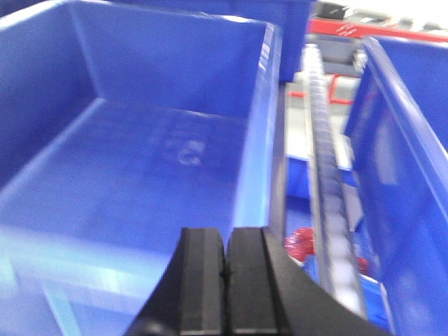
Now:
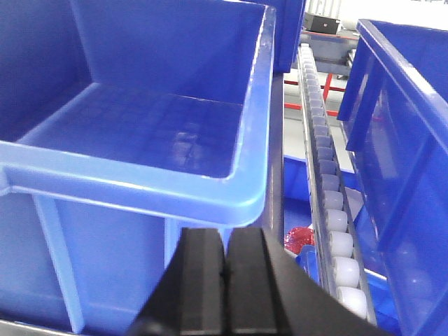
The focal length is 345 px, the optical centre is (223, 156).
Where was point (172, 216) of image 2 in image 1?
hidden
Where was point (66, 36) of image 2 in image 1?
[69, 56]
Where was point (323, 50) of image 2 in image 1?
[330, 50]
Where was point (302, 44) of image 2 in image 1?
[309, 45]
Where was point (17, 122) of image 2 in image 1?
[24, 147]
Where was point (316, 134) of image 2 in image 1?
[321, 150]
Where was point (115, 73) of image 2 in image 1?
[120, 89]
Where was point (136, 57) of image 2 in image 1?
[140, 74]
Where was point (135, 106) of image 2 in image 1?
[140, 124]
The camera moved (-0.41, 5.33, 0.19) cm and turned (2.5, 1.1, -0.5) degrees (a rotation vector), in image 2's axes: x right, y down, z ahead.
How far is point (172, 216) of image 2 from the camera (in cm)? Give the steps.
Match in image 1: hidden, so can't triangulate
Estimated depth ≈ 14.9 cm
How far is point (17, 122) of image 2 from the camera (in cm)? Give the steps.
Match in image 1: (24, 147)
Lens distortion: small
Without the rotation = (24, 147) rotated by (-2.5, -1.1, 0.5) degrees = (15, 160)
Parallax in y = 160 − 122 = 38 px
Pixels from centre = 160 − 156 = 4 px
Depth = (focal length × move down − pixels from centre × move ahead) ÷ parallax = (345 × 5.33 − 4 × 0.19) ÷ 38 = (1838.85 − 0.76) ÷ 38 = 1838.09 ÷ 38 = 48.4 cm
